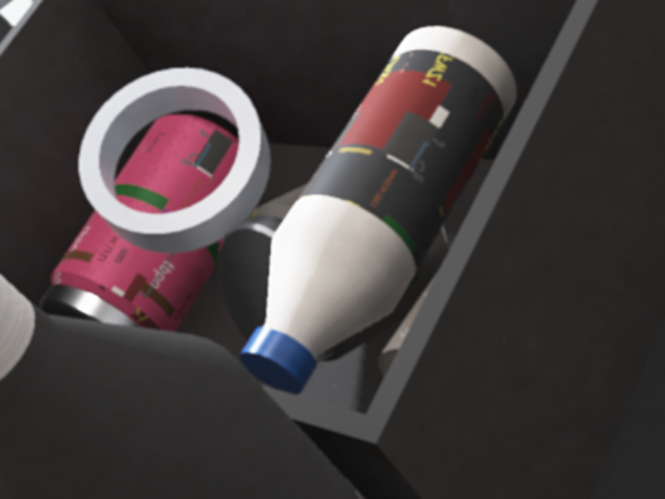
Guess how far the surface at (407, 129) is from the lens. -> 47.6 centimetres.
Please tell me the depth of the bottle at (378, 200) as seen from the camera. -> 45.8 centimetres.
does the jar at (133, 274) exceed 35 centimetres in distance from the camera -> Yes.
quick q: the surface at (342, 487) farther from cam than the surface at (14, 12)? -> No.
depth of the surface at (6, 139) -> 65.4 centimetres.
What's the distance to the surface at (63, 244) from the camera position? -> 69.9 centimetres.
